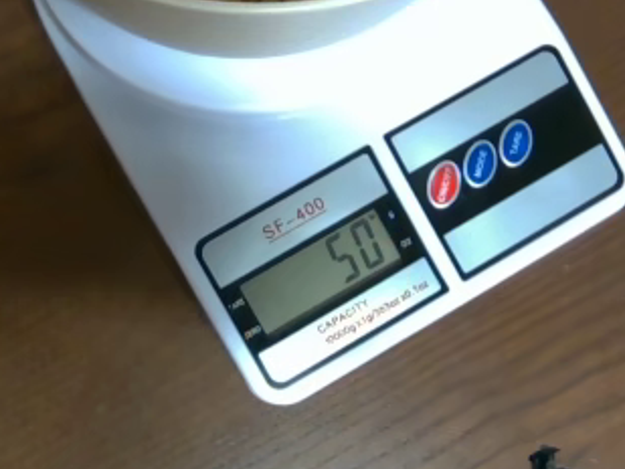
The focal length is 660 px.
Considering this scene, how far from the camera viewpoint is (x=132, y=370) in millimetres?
220

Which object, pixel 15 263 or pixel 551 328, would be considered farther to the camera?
pixel 551 328

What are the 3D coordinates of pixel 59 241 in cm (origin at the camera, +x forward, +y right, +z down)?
(22.3, -8.9, 0.2)

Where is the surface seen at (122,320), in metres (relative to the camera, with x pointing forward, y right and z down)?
(0.222, -0.066, 0.030)

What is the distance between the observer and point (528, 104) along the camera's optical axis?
0.769 ft

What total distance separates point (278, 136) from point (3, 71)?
0.348 feet

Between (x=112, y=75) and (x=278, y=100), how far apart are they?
5.4 centimetres

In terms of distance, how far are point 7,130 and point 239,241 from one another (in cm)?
9.7

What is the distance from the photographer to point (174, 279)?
8.94 inches

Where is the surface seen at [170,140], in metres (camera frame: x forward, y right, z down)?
(0.211, -0.046, -0.030)

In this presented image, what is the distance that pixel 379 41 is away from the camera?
0.719ft

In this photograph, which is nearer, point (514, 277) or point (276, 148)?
point (276, 148)

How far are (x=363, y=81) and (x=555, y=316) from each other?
0.107m

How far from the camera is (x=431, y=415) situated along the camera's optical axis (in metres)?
0.233

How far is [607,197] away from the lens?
238mm

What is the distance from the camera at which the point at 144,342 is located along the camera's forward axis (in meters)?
0.222

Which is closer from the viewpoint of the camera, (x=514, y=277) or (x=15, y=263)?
(x=15, y=263)

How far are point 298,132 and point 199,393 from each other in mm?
94

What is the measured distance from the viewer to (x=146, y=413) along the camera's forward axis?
0.715 feet

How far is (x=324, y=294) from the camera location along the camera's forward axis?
21.6 cm

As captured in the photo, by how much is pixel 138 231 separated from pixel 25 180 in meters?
0.045
